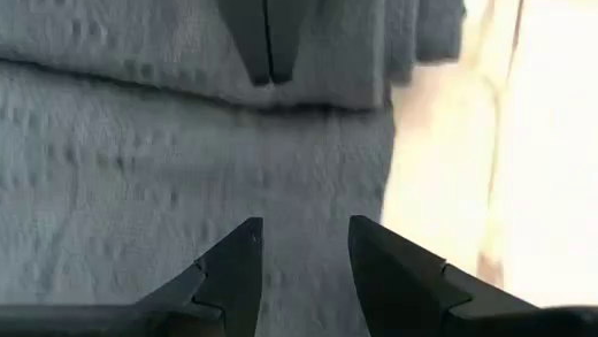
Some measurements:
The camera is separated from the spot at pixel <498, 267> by 13.4 centimeters.
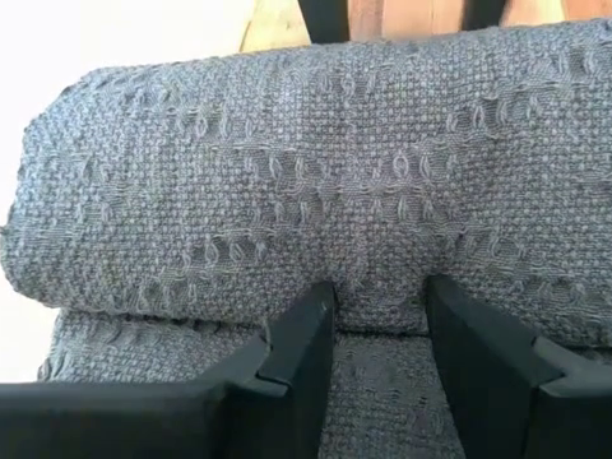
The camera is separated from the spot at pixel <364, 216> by 10.5 centimeters.
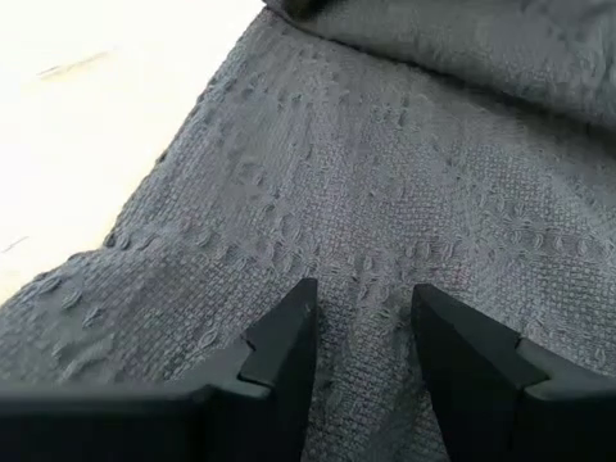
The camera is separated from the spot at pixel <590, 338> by 11.0 centimeters.
